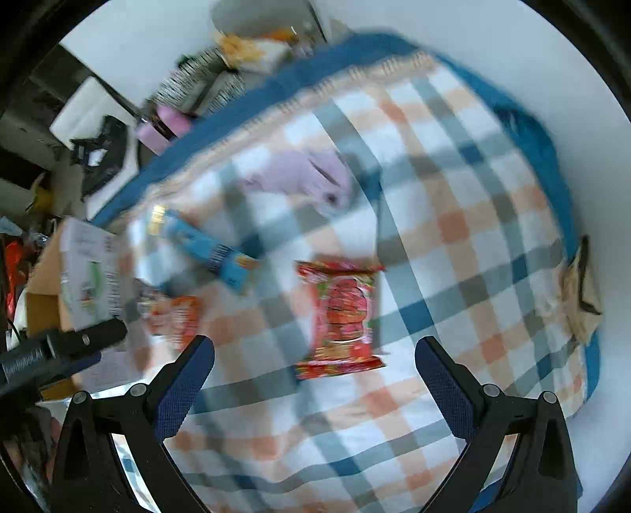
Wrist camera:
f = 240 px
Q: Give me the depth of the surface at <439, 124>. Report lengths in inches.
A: 9.1 inches.
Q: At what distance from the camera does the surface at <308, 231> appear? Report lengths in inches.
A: 9.7 inches.
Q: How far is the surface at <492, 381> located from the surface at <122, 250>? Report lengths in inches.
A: 21.7 inches.
